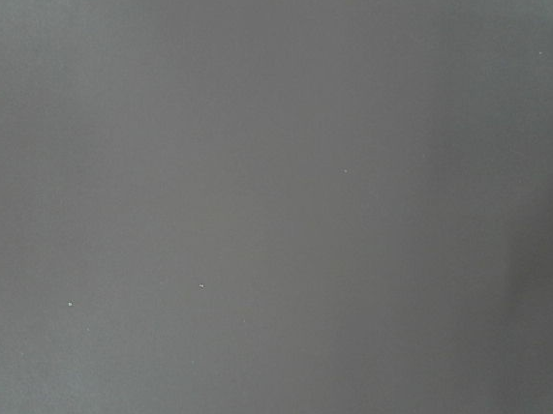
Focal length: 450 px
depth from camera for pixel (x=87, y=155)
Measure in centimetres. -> 37.3
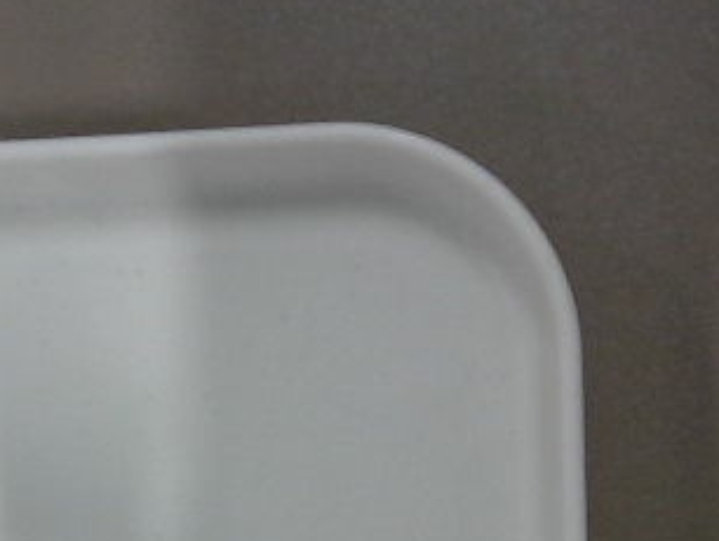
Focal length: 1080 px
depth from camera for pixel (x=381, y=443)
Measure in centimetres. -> 17.0
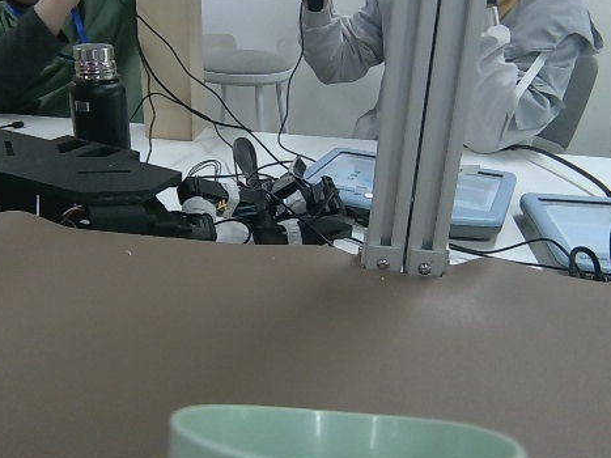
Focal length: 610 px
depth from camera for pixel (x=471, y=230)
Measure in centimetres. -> 79.2
